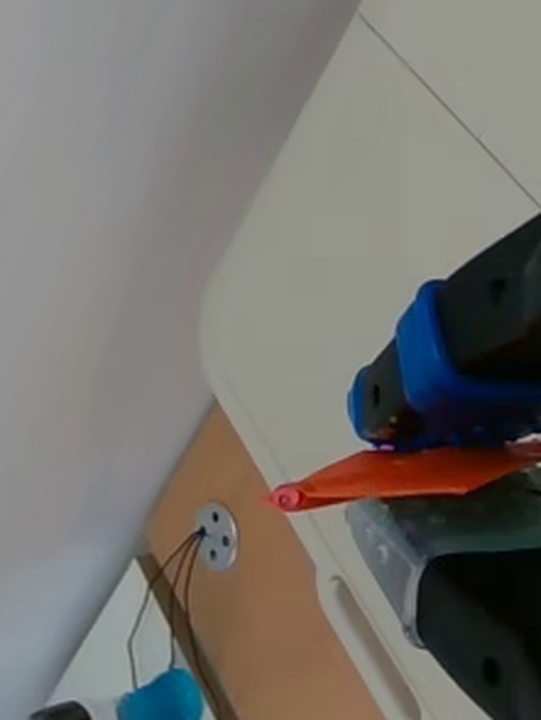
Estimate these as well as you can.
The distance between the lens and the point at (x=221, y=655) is 1075 millimeters.
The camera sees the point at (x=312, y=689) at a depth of 958 millimeters.
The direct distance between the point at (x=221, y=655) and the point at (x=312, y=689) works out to 151 millimeters.
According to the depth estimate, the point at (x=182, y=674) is 1109 millimeters from the camera.
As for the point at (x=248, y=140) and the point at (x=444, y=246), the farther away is the point at (x=248, y=140).
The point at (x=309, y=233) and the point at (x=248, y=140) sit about 221 millimeters from each other.
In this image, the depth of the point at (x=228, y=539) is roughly 1055 millimeters.
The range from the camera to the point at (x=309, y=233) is 617 millimeters.
